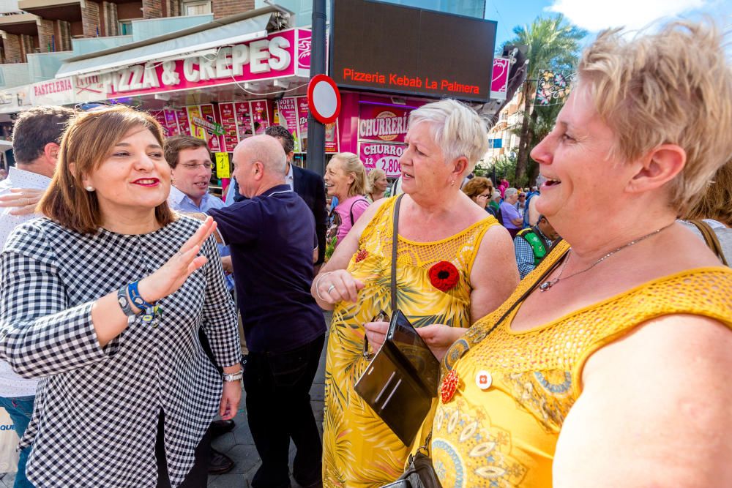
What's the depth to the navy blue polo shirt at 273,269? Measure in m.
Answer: Roughly 2.133 m from the viewpoint.
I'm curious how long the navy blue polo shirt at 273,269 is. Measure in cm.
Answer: I'd put the navy blue polo shirt at 273,269 at 73.5 cm.
